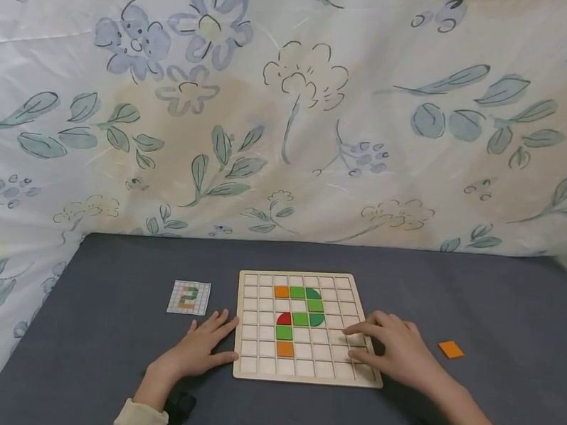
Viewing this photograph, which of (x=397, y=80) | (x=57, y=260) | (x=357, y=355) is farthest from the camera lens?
(x=57, y=260)

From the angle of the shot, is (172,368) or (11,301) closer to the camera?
(172,368)

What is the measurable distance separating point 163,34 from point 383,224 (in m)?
0.541

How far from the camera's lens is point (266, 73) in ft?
1.499

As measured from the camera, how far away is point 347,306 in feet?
2.113

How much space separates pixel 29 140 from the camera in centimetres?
40.1

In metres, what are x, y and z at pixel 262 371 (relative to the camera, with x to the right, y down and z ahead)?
(-0.035, 0.277, 0.546)

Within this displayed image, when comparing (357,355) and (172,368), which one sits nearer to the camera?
(172,368)

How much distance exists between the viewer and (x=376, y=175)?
0.606 m

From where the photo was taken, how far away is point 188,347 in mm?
489

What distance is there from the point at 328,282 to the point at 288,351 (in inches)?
6.80

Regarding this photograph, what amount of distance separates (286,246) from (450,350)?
366 millimetres

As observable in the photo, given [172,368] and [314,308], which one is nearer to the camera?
[172,368]

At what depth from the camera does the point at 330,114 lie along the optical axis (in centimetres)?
50.7

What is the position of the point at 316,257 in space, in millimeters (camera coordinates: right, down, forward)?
(76, 120, 856)

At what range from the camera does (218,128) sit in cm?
53.5

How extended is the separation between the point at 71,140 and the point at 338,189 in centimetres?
45.3

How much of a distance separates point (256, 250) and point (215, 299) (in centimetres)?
18.8

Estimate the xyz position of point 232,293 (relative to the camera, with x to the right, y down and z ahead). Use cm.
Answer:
(-10.0, 17.6, 65.4)

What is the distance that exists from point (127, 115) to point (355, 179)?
400 mm

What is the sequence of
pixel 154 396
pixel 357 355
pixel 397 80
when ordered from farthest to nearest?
pixel 357 355 > pixel 397 80 > pixel 154 396

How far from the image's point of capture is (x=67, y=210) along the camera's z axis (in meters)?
0.571

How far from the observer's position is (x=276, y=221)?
0.688 m
